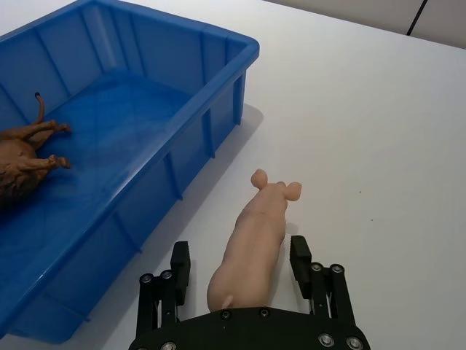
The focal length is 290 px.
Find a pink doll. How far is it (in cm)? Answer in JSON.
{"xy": [255, 226], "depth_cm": 15.4}
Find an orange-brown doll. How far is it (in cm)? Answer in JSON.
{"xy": [21, 168], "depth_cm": 19.0}
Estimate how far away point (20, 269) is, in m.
0.181
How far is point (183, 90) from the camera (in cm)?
28.8
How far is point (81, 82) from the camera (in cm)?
28.2
